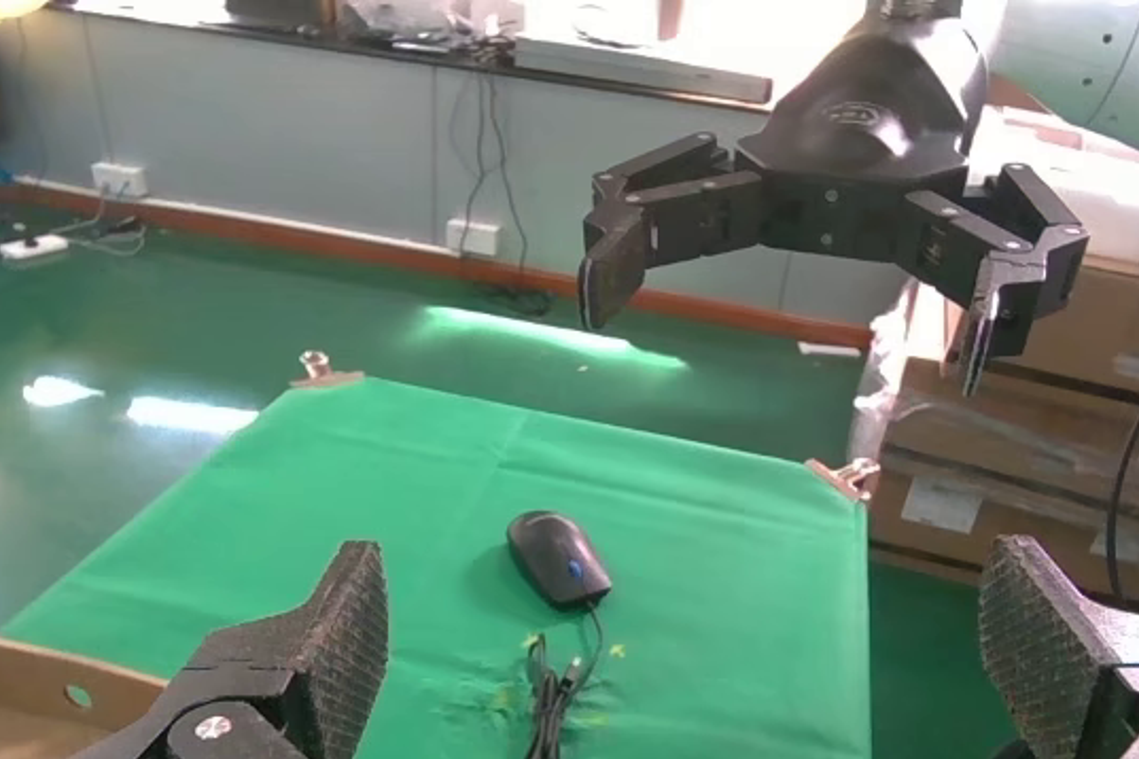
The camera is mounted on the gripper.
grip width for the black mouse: 2.3 inches
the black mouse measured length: 3.8 inches
